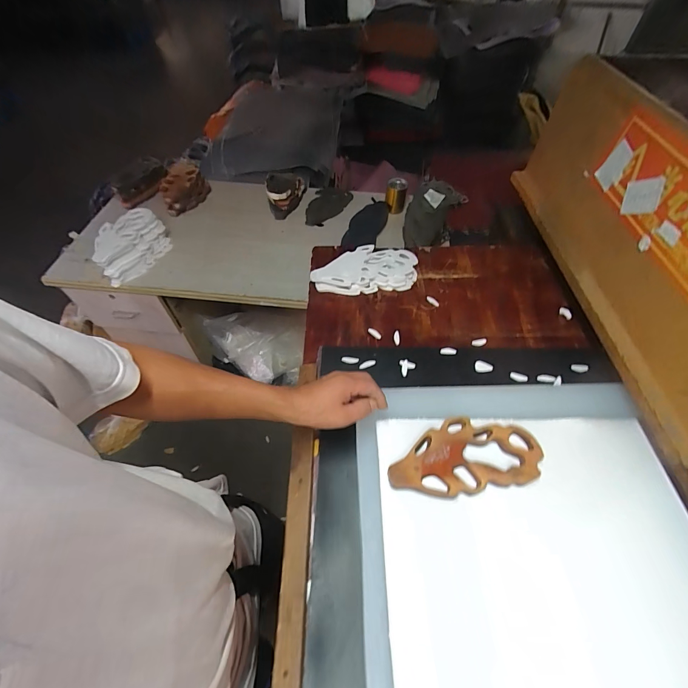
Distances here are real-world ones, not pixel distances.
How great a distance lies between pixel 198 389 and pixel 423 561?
1.635 feet

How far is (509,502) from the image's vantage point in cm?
58.9

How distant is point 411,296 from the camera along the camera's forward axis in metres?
0.759

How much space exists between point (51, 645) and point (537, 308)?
0.840 m

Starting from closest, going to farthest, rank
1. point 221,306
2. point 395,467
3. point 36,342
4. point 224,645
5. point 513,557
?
point 36,342, point 224,645, point 395,467, point 513,557, point 221,306

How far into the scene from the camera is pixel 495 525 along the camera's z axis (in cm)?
58.7

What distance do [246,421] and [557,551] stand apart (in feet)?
3.882

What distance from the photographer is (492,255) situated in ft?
2.742

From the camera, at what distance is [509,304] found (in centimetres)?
74.1

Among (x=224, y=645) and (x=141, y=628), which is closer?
(x=141, y=628)

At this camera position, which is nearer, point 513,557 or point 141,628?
point 141,628

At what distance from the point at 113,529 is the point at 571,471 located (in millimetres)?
621

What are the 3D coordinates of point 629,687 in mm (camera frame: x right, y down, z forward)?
(379, 455, 449)

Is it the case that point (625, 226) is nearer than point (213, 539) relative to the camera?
No

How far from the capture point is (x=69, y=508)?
0.209 metres

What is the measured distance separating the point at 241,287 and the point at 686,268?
3.047ft

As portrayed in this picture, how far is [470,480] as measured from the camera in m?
0.486

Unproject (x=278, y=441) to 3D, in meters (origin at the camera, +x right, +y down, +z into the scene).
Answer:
(-0.279, 0.417, 1.447)

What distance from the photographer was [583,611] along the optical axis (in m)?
0.506

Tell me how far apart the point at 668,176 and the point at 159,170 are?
1.496 metres

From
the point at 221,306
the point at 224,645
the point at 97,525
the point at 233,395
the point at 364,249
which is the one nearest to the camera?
the point at 97,525

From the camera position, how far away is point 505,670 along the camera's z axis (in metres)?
0.502

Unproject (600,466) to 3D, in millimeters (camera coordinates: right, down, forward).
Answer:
(409, 195, 539)
